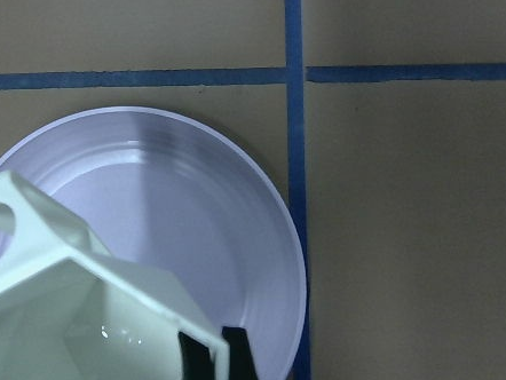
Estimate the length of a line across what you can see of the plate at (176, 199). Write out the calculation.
Real span: about 16.6 cm
Edges: (59, 120), (305, 304)
Span in the image = sqrt((305 - 59)^2 + (304 - 120)^2) = 307 px
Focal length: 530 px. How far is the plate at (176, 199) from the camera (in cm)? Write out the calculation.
Depth = focal length * real span / span in the image = 530 * 16.6 / 307 = 28.7 cm
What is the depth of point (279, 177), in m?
0.311
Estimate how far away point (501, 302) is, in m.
0.300
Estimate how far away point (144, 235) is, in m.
0.312
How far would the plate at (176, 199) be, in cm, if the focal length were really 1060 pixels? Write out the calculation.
Depth = focal length * real span / span in the image = 1060 * 16.6 / 307 = 57.3 cm
